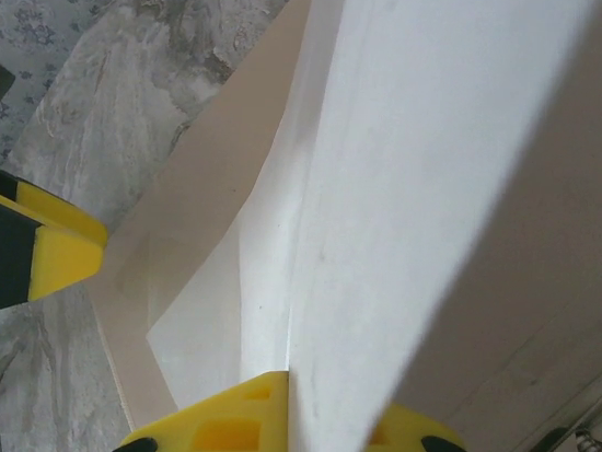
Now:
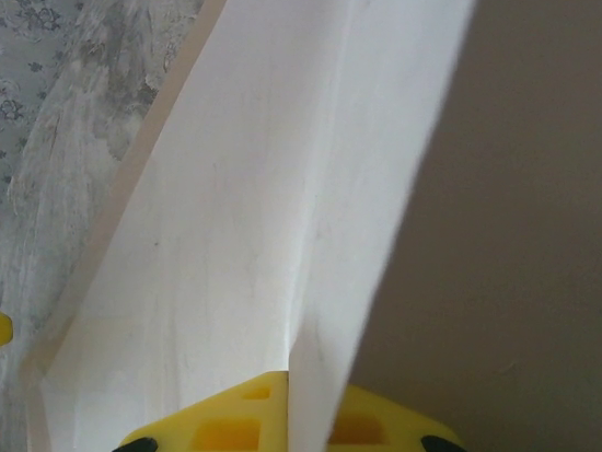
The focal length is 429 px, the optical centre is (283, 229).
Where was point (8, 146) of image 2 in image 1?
[34, 68]
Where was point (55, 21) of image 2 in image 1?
out of view
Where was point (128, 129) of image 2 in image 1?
[194, 88]
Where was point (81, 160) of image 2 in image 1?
[138, 103]
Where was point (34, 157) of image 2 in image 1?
[72, 86]
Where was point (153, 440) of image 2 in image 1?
on the gripper
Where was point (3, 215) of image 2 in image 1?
[32, 133]
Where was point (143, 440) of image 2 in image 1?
on the gripper
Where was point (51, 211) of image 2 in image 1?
[102, 141]
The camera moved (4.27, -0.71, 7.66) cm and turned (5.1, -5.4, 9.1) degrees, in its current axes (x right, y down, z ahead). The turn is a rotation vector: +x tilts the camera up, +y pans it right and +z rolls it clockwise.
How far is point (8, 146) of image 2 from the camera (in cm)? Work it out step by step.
Match in image 1: (34, 68)
Lens distortion: small
Corrected for the turn = (34, 68) rotated by (-5.1, 5.4, -9.1) degrees = (73, 152)
Shift in x = 73 − 8 = 65 px
Pixels from centre = 73 − 283 = -210 px
Depth = (focal length × move right − pixels from centre × move ahead) / shift = (429 × 4.27 − (-210) × 7.66) / 65 = (1831.83 − (-1608.6)) / 65 = 3440.43 / 65 = 52.9 cm
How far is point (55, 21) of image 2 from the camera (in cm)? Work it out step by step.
Match in image 1: out of view, so can't triangulate
Depth by eye ≈ 49.9 cm
